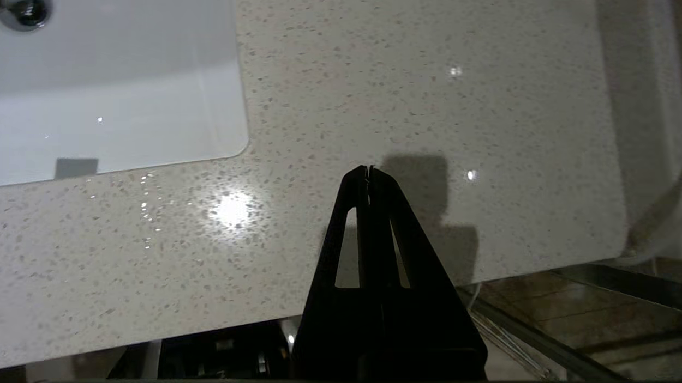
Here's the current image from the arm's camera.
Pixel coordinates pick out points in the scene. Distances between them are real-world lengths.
pixel (x=438, y=201) / pixel (x=151, y=294) distance: 233 millimetres
farther one between pixel (x=206, y=96) and pixel (x=438, y=118): pixel (x=206, y=96)
pixel (x=438, y=201) z distance from camera: 288 millimetres
pixel (x=622, y=102) z distance from camera: 294 millimetres
